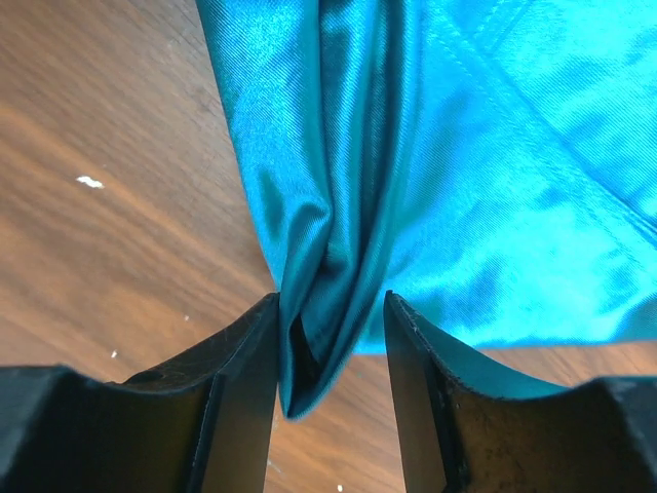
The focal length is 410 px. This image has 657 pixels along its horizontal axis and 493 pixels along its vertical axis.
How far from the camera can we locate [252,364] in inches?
3.78

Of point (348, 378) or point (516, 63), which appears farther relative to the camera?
point (348, 378)

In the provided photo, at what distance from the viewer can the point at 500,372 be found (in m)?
0.079

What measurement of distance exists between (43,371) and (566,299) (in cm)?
16.7

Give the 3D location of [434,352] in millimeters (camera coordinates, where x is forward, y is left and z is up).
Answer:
(90, -22, -22)

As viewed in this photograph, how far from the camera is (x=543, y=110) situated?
0.125 meters

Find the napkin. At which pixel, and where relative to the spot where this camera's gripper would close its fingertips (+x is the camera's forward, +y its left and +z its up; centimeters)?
(493, 185), offset (-1.4, -5.4, 4.1)

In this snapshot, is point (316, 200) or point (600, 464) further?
point (316, 200)

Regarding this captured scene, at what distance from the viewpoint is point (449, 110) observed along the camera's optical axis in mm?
123

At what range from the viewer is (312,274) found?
137 mm

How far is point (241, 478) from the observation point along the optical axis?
8.7 cm

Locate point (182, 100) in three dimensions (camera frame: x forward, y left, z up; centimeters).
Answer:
(13.1, 5.0, 5.0)

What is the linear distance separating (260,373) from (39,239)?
0.394 ft

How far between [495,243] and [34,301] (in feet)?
0.642

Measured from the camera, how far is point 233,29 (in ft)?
0.359

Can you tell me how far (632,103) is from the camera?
0.123 m

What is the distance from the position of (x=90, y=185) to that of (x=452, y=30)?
134mm

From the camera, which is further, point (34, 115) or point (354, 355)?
point (354, 355)
